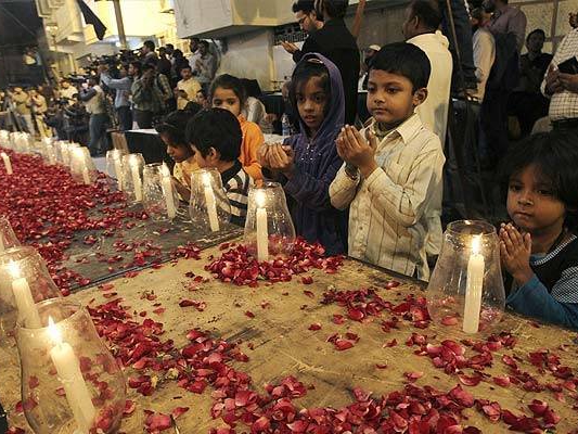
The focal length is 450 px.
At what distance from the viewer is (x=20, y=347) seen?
2.27 feet

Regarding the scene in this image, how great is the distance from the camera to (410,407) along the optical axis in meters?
0.79

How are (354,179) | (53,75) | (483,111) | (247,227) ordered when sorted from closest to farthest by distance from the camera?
(247,227)
(354,179)
(483,111)
(53,75)

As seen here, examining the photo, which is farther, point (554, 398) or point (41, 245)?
point (41, 245)

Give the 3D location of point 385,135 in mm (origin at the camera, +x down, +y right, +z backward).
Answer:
(-350, 413, -1934)

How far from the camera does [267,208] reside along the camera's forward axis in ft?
4.69

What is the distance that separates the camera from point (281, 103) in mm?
6879

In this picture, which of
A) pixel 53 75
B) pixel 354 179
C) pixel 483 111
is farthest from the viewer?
pixel 53 75

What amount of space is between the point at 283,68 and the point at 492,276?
7897 mm

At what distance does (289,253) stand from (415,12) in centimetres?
242

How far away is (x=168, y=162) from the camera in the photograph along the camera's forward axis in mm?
4933

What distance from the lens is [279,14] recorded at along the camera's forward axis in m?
8.16

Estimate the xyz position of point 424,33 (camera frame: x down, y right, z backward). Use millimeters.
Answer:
(-1295, 955, -3187)

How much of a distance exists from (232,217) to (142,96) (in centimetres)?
712

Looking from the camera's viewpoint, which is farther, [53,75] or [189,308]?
[53,75]

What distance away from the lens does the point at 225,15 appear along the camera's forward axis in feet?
26.2

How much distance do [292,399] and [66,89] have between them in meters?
15.2

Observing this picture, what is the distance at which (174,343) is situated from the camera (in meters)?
1.07

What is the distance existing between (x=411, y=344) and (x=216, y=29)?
8443mm

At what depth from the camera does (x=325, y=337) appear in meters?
1.05

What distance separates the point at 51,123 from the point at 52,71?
11.2 meters

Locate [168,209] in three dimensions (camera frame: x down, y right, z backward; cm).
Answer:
(-3, -55, -207)

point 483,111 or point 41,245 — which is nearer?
point 41,245
